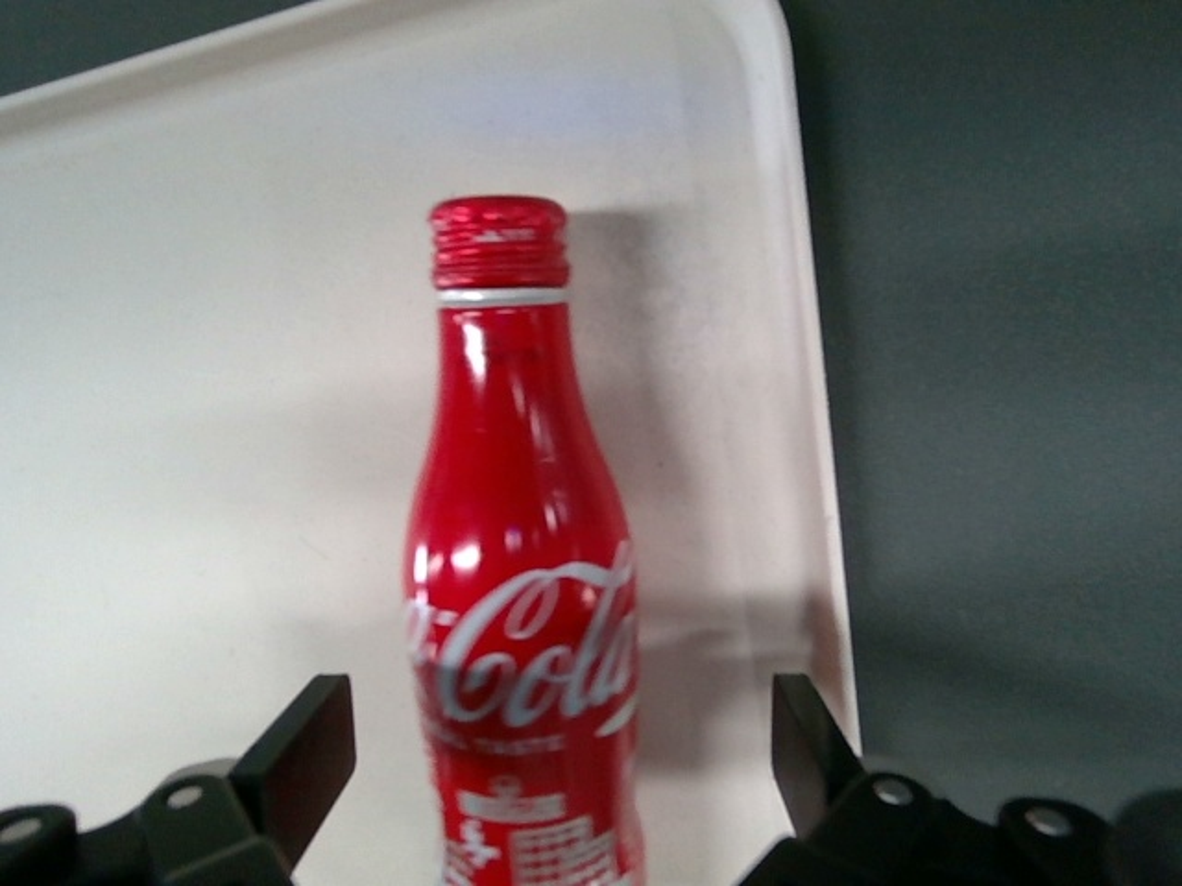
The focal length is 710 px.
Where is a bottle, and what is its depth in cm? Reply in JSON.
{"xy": [519, 545], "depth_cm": 14.6}
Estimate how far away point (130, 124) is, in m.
0.20
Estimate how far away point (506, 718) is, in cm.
15.0
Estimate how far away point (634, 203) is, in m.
0.17
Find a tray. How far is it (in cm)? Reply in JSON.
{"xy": [218, 305], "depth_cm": 20.6}
